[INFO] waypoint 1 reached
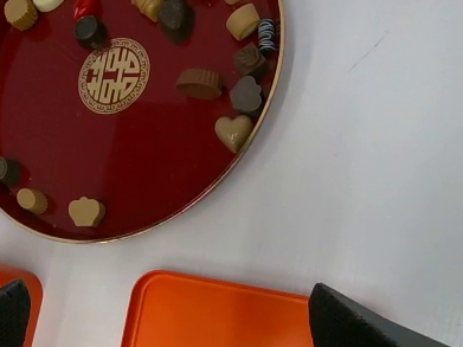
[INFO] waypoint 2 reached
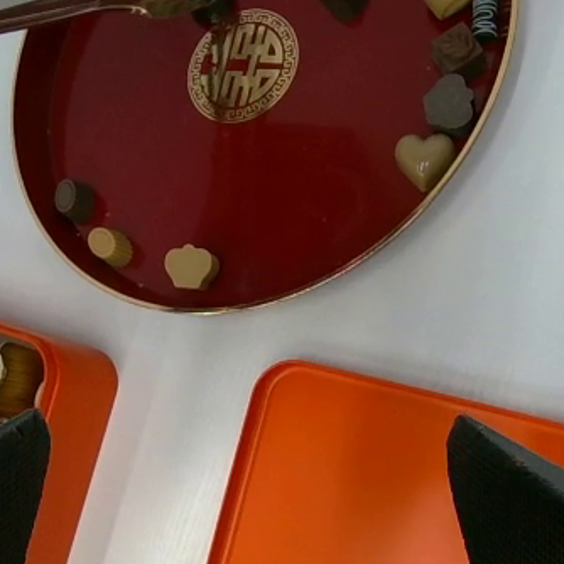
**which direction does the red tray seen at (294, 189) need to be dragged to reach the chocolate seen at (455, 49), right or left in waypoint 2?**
right

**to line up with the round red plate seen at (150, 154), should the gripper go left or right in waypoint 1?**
left

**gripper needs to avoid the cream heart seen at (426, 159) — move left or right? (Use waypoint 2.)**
left

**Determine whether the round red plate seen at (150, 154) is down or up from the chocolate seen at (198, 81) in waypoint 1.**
down

